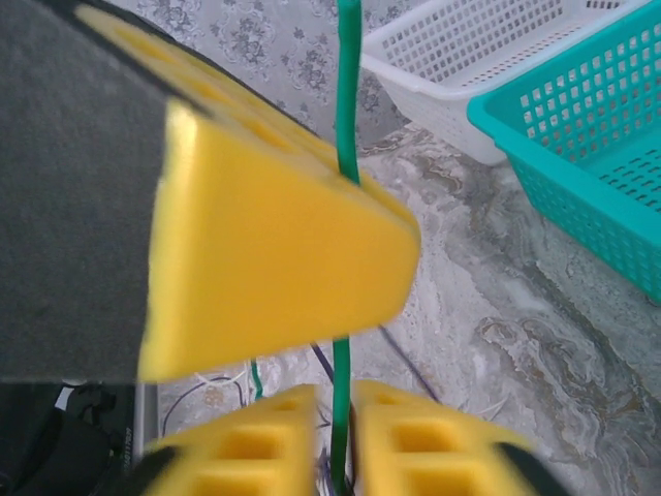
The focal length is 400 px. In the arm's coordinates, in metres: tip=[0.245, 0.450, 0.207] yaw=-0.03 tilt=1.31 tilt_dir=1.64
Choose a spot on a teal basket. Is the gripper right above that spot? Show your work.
Teal basket: at (574, 123)
Spot straight below the gripper: (336, 401)
Gap right in the image: about 0.170 m
Gap up in the image: about 0.267 m
Image right, in the arm's axes = (cos(yaw), sin(yaw)) = (cos(-0.03), sin(-0.03)) = (1.000, -0.030)
Image up, in the arm's axes = (-sin(yaw), cos(yaw)) = (0.030, 1.000)
Move = gap right * image right + gap up * image up = 0.170 * (1.000, -0.030) + 0.267 * (0.030, 1.000) = (0.178, 0.262) m
Goal = tip + move = (0.245, 0.450) + (0.178, 0.262) = (0.423, 0.712) m
Length of the move = sqrt(0.178^2 + 0.262^2) = 0.317 m
Lined up (within 0.02 m)? 0.317 >= 0.02, so no
